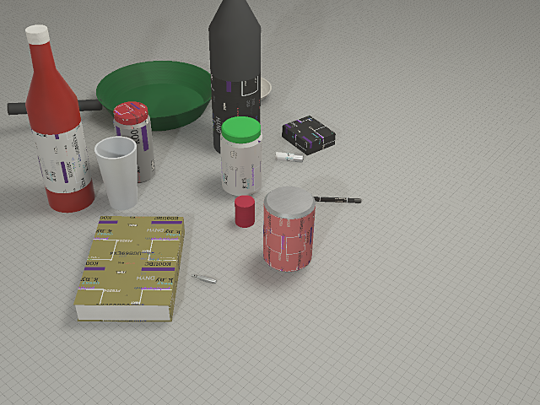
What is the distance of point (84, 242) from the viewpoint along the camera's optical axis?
3.410 feet

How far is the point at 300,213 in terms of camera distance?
3.047 ft

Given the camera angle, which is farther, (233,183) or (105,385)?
(233,183)

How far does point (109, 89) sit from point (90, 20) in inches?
16.98

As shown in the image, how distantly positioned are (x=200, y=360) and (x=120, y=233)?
0.254 meters

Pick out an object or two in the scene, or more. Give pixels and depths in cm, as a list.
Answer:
- jar (241, 156): 108.0 cm
- cylinder (245, 211): 105.2 cm

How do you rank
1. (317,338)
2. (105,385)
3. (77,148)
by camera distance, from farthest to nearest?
(77,148)
(317,338)
(105,385)

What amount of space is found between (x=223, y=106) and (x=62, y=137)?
0.949 feet

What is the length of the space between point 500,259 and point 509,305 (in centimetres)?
9.8

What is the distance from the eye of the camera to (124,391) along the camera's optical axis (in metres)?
0.822

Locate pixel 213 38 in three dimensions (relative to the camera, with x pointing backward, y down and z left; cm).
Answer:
(-110.5, -27.1, 9.3)

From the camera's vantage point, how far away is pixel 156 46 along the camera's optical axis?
1599mm

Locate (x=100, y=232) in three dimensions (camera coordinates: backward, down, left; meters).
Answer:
(-1.008, 0.045, 0.255)

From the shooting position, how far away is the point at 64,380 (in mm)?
834

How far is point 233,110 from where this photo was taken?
3.841 feet

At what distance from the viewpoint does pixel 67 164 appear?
104.2cm

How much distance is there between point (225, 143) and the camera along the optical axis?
107.8cm

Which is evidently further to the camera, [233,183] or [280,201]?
[233,183]
